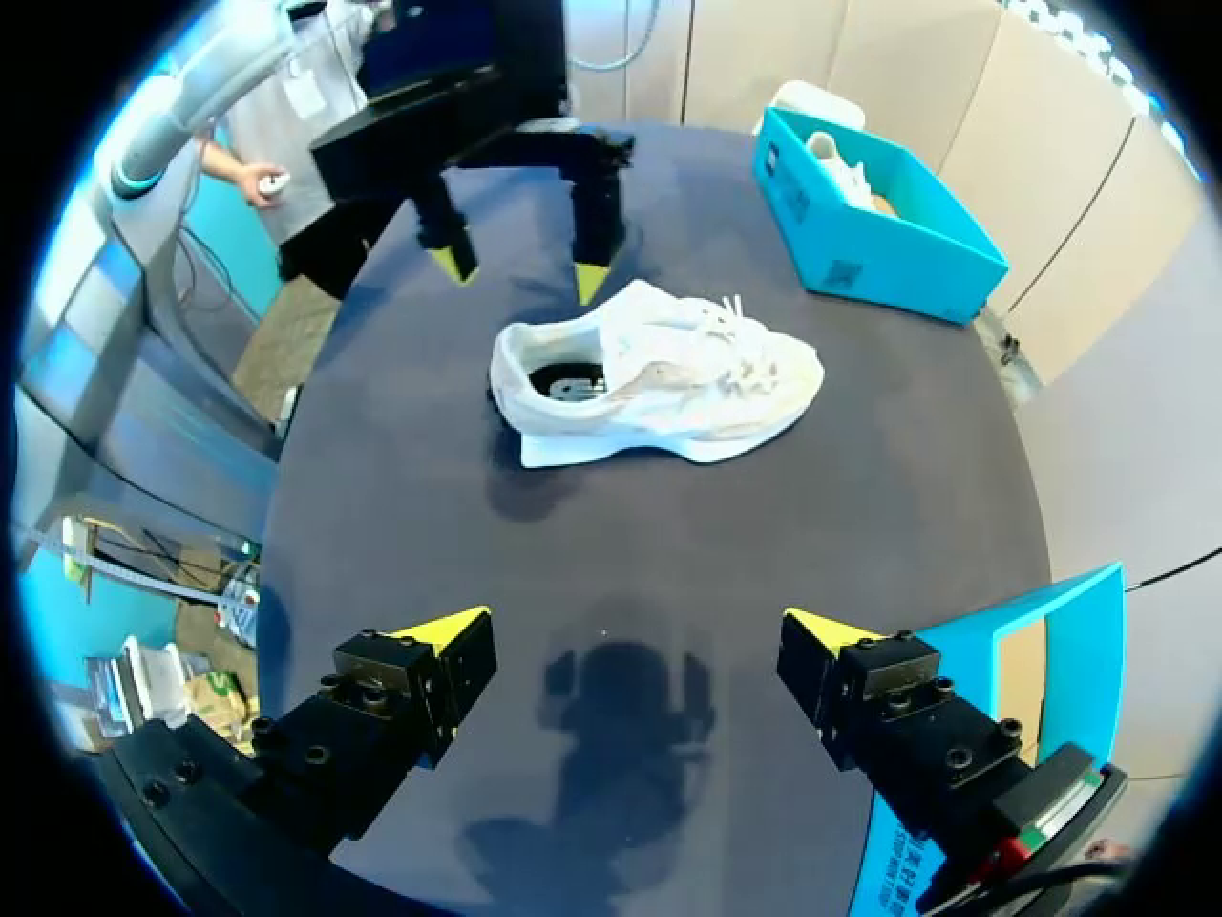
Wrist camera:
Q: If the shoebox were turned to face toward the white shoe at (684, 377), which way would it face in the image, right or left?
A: left
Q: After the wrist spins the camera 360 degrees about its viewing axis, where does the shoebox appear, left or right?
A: right
